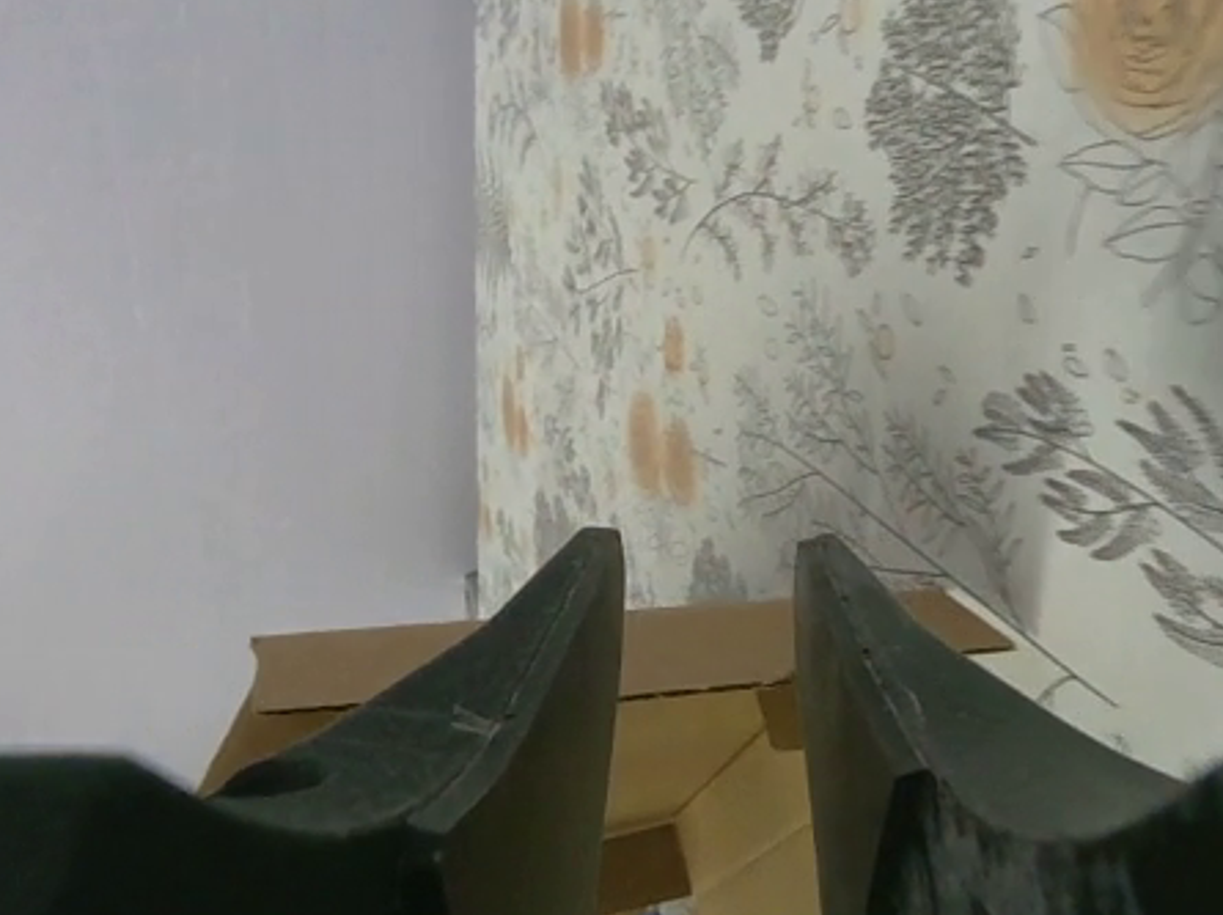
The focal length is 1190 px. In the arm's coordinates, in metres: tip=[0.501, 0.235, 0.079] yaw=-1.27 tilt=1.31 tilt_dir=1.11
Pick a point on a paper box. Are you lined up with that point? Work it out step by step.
Paper box: at (707, 781)
Going straight down, the gripper lands at: (1178, 494)
Gap right in the image ≈ -0.203 m
Gap up in the image ≈ -0.138 m
Image right, in the arm's axes = (cos(yaw), sin(yaw)) = (cos(-1.27), sin(-1.27)) = (0.296, -0.955)
Image up, in the arm's axes = (-sin(yaw), cos(yaw)) = (0.955, 0.296)
Move = gap right × image right + gap up × image up = -0.203 × (0.296, -0.955) + (-0.138) × (0.955, 0.296) = (-0.192, 0.153) m
Target = tip + move = (0.501, 0.235) + (-0.192, 0.153) = (0.309, 0.388) m
Distance to move = √((-0.192)² + 0.153²) = 0.246 m
Lined up (within 0.02 m)? 0.246 ≥ 0.02, so no
